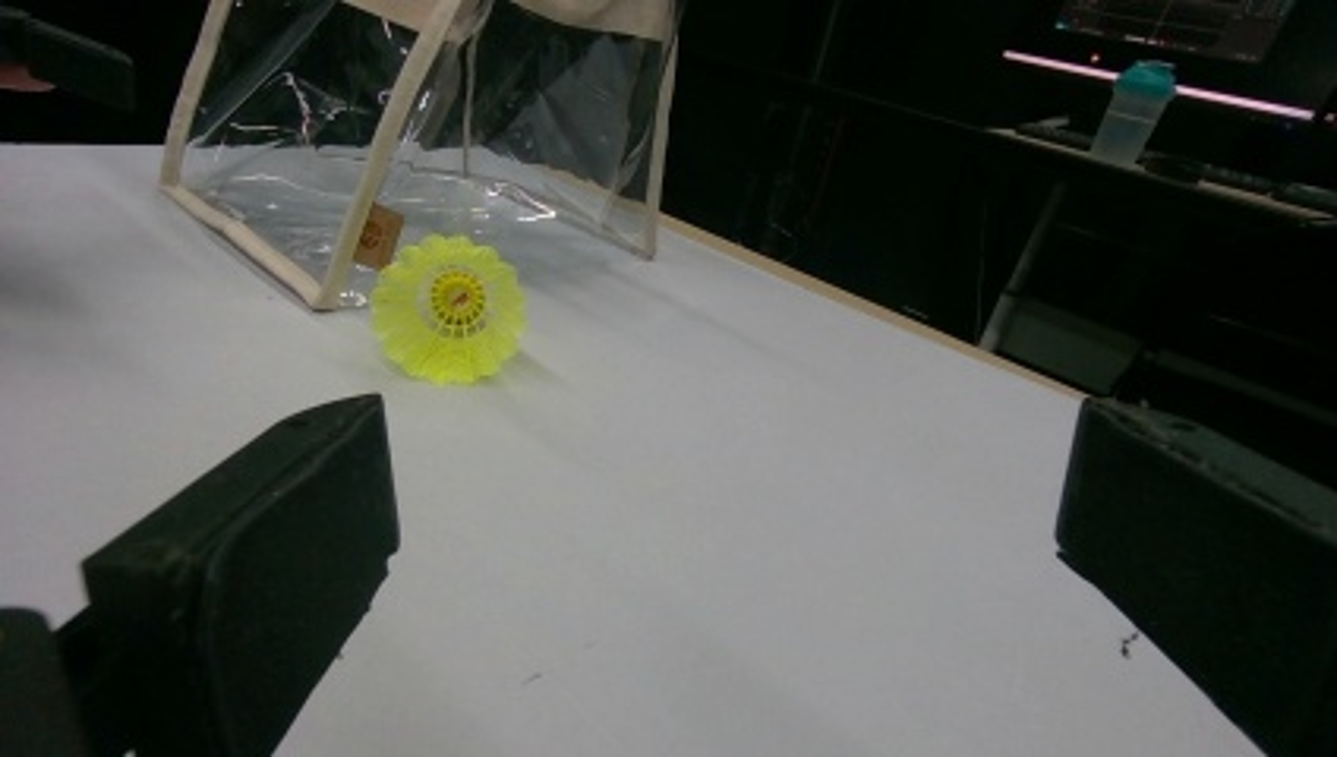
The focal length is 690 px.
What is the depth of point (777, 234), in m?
2.047
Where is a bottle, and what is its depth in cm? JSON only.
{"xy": [1143, 86], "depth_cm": 114.1}
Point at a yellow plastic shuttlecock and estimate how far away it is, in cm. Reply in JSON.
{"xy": [449, 294], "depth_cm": 30.2}
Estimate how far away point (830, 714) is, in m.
0.195
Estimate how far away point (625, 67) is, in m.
0.457
